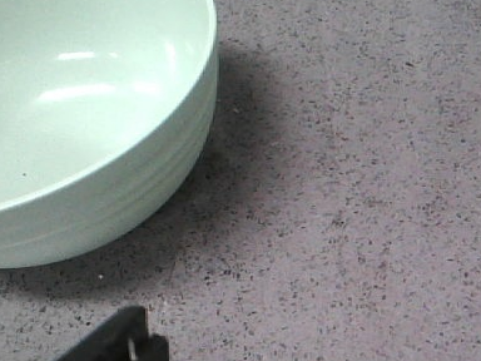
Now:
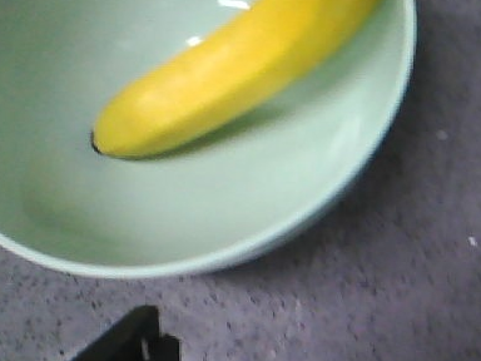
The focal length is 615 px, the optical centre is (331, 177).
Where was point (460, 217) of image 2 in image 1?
[303, 199]
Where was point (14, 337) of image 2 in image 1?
out of view
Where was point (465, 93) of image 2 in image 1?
[288, 111]
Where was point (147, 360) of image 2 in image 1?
on the gripper
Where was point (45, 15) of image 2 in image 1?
out of view
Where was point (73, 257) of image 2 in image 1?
out of view
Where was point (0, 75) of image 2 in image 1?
out of view
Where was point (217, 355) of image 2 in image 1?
out of view
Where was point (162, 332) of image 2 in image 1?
on the gripper
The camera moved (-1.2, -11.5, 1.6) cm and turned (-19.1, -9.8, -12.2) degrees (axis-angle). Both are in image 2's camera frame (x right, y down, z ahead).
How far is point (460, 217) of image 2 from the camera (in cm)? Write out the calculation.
Same point in image 1: (303, 199)
Lens distortion: small
With the camera's turn undone = (303, 199) rotated by (19.1, 9.8, 12.2) degrees = (429, -6)
Parallax in y = -6 − 217 = -223 px
Pixels from centre = -6 − 177 = -183 px
Depth = (focal length × move down − pixels from centre × move ahead) ÷ parallax = (615 × (-11.5) − (-183) × 1.6) ÷ (-223) = (-7072.5 − (-292.8)) ÷ (-223) = -6779.7 ÷ (-223) = 30.4 cm
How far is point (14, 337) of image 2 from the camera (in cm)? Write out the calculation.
Same point in image 1: out of view, so can't triangulate
Estimated depth ≈ 30.4 cm
